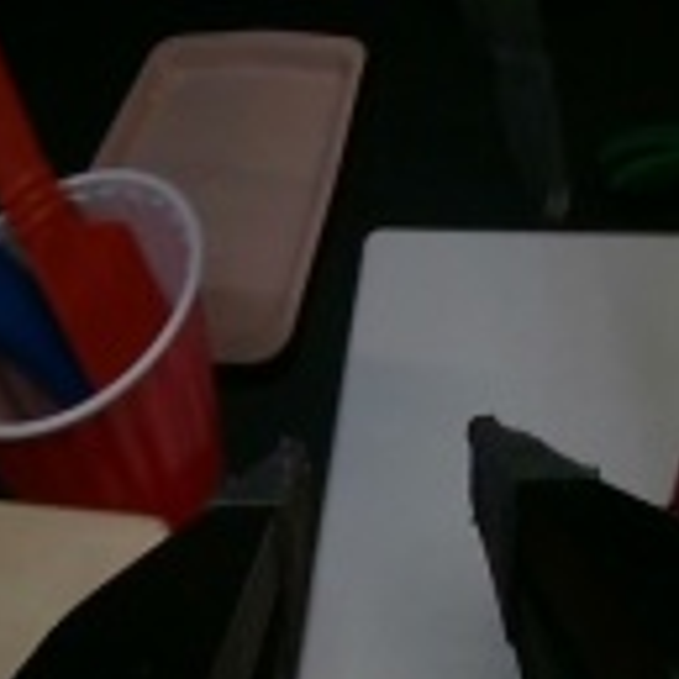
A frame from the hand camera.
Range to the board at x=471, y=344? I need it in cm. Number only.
37.3
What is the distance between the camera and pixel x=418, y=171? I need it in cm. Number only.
44.9
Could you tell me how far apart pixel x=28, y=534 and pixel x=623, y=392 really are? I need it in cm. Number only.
23.9
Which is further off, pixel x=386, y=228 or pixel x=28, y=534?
pixel x=386, y=228
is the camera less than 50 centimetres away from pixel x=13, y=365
Yes.
